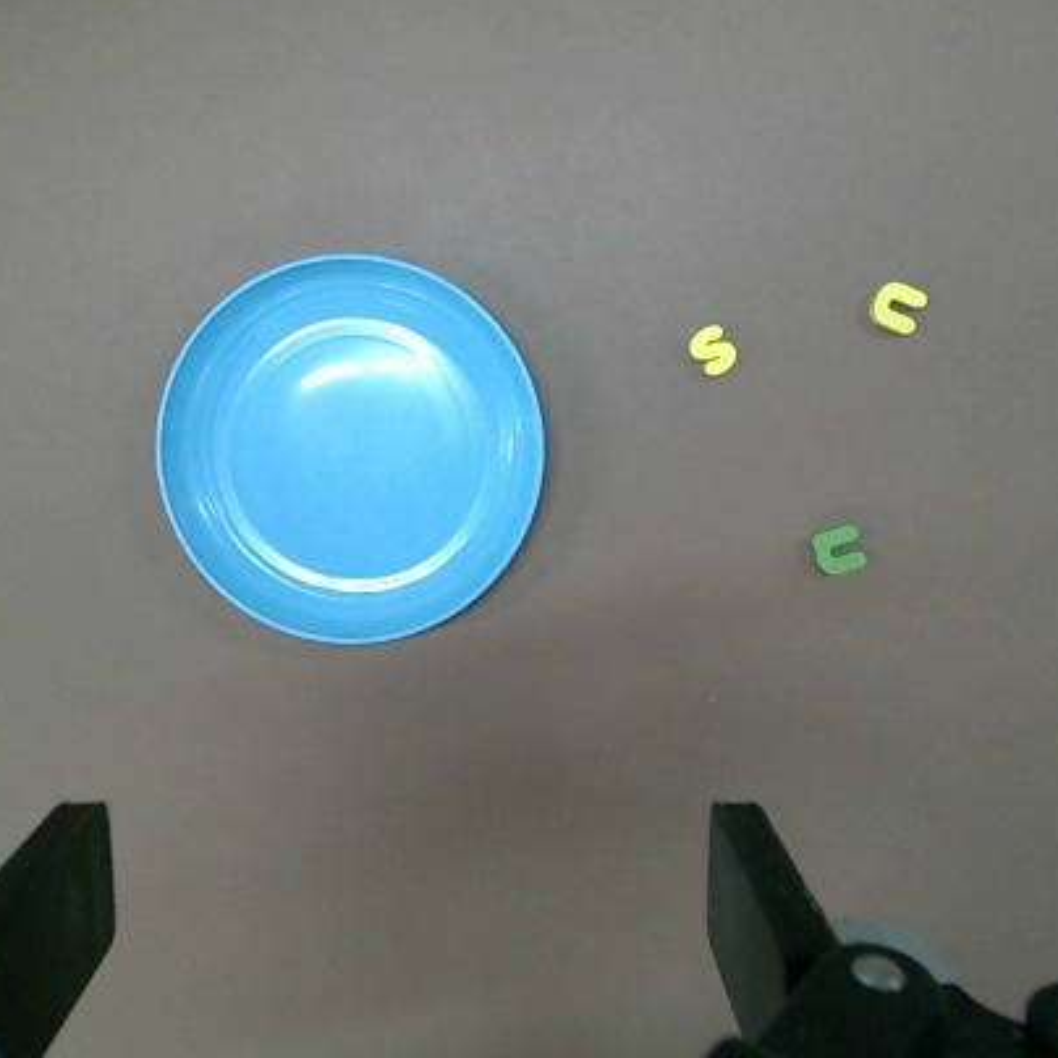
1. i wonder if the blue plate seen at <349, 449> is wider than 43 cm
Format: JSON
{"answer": false}
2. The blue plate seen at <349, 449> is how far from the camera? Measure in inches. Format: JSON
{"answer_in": 21.0}
